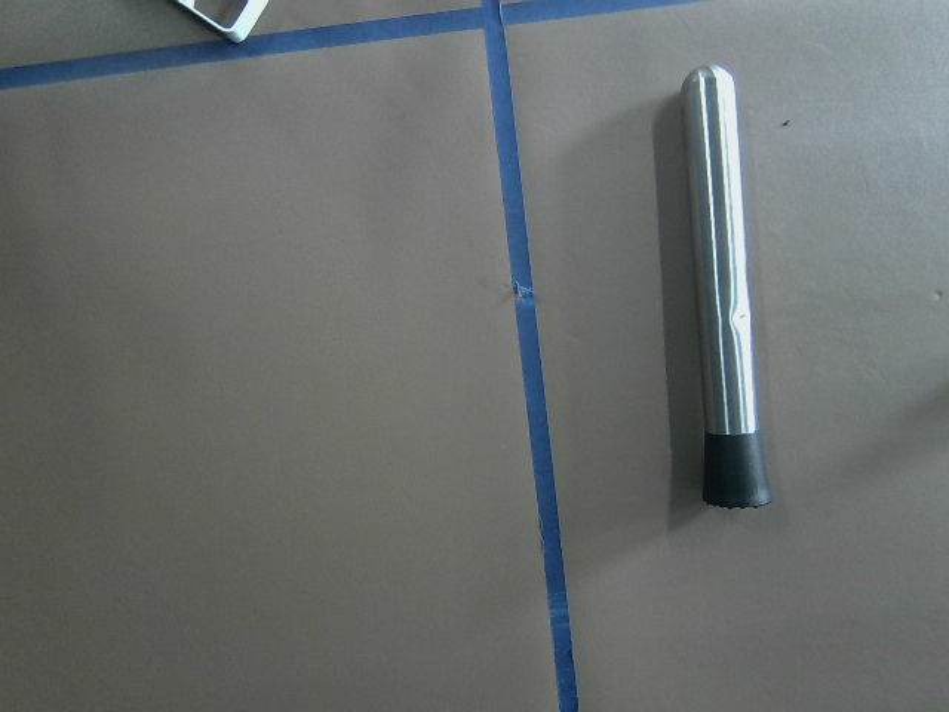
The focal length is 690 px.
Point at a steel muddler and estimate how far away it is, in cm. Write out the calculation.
Location: (721, 282)
Edges: (714, 65), (737, 508)
Size in pixels = sqrt((737 - 714)**2 + (508 - 65)**2) = 444 px
Actual size ~ 20.8 cm
Distance from the camera = focal length * actual size / size in pixels = 690 * 20.8 / 444 = 32.3 cm
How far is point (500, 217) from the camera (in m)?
0.34
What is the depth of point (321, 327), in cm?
34.6
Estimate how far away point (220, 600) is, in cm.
35.7
